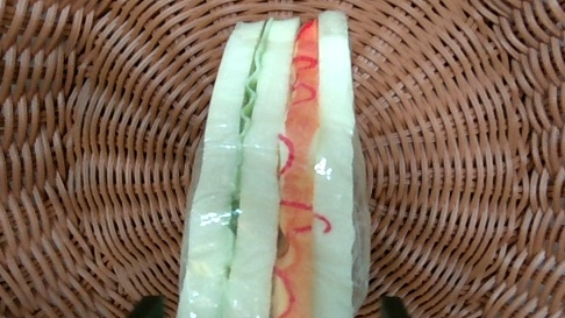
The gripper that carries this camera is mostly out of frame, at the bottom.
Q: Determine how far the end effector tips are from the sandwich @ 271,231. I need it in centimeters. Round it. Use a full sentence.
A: The sandwich @ 271,231 is located 5 cm from the end effector's fingertips.
